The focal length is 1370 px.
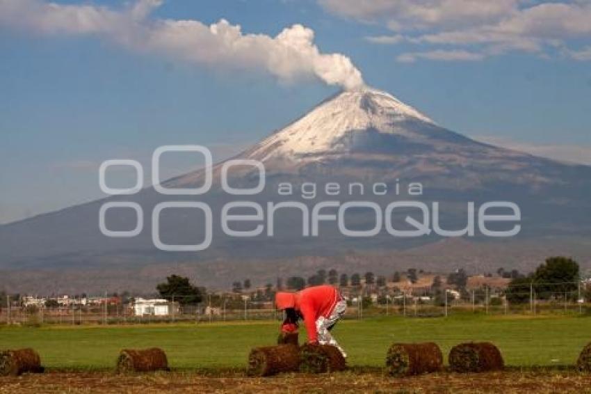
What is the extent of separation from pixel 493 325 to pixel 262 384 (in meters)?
41.6

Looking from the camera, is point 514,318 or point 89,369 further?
point 514,318

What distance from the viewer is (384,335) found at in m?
53.5

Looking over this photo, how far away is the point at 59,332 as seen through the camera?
7331 centimetres

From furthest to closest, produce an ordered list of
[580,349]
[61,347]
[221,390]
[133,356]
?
[61,347]
[580,349]
[133,356]
[221,390]

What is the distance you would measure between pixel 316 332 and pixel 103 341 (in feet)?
101

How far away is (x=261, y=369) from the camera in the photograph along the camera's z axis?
2478 cm

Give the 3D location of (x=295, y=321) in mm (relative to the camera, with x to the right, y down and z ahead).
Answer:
(7, 2405, 26484)

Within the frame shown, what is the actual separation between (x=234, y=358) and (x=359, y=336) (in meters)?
18.5

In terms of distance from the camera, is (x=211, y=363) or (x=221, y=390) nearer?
(x=221, y=390)

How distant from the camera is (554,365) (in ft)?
87.5

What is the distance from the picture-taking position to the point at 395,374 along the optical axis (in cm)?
2423

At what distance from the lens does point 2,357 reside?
27203mm

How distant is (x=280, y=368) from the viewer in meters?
25.1

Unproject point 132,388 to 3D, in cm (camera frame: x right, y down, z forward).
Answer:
(-282, 331, 2367)

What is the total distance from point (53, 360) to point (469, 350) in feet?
47.7

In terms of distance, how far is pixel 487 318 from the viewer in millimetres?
75625

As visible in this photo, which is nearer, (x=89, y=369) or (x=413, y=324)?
(x=89, y=369)

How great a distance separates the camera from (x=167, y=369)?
2736cm

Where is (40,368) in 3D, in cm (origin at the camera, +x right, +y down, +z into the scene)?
(-522, 351, 2800)

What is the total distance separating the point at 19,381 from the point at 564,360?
11.4m

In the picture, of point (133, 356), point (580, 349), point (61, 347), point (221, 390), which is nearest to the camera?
point (221, 390)

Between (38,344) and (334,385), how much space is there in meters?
32.1
